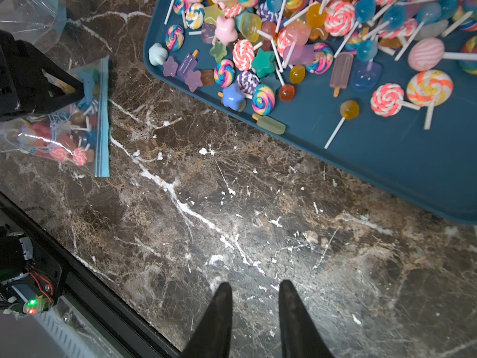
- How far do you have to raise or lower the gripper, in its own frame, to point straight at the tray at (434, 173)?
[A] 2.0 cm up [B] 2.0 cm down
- [A]
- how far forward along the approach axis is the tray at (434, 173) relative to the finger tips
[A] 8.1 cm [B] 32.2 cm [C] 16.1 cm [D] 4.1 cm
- [A]
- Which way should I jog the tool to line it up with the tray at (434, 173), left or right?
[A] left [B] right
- [B]
